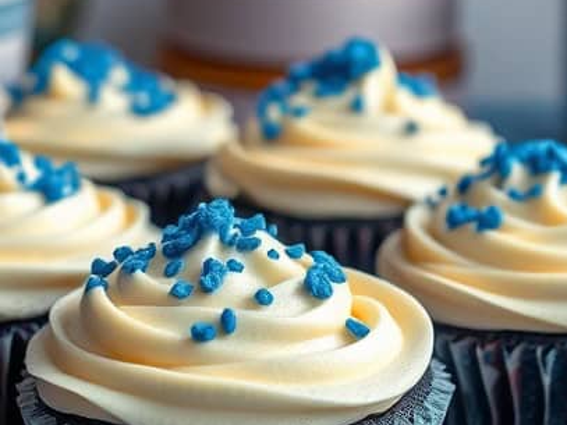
### How far away from the viewer does the swirled frosting at [230, 337] sit (centimetres)? Digits only.
41.9

